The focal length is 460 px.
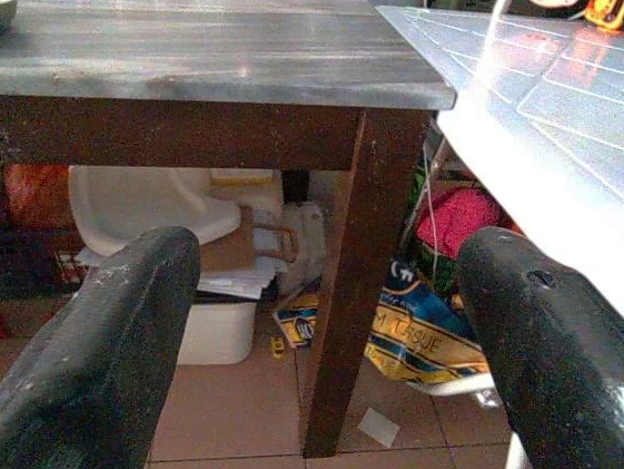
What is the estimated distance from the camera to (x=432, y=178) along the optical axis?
33.71 inches

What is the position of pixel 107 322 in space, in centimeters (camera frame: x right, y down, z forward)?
(-2.9, 1.2, 6.3)

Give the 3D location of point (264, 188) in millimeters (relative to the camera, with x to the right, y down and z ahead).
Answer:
(-101, -96, 953)

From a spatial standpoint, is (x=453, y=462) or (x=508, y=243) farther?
(x=453, y=462)

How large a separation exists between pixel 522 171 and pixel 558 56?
0.937 ft

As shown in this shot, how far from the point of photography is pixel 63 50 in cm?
35.0

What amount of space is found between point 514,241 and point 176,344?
0.070m

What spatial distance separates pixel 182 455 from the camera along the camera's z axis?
0.820 meters

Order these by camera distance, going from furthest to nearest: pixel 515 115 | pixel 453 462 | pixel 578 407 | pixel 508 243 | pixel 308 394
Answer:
pixel 453 462, pixel 308 394, pixel 515 115, pixel 508 243, pixel 578 407

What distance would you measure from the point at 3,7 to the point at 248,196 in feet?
1.969

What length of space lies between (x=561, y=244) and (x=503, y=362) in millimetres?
191

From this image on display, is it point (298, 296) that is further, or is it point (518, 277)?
point (298, 296)

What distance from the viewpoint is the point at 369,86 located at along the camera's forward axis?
0.348 meters

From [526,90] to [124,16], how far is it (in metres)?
0.386

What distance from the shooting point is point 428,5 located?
34.42 inches

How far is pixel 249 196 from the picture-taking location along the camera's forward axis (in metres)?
0.932

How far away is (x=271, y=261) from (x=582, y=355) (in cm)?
78.8

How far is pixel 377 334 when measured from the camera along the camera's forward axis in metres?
0.824

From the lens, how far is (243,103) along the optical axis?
0.360 m

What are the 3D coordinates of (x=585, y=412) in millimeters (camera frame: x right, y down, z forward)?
(37, 24, 62)

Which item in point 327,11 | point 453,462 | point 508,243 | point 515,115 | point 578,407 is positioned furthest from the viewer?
point 453,462

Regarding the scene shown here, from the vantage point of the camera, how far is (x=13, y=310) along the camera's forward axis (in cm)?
101.3

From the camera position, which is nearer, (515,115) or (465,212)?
(515,115)
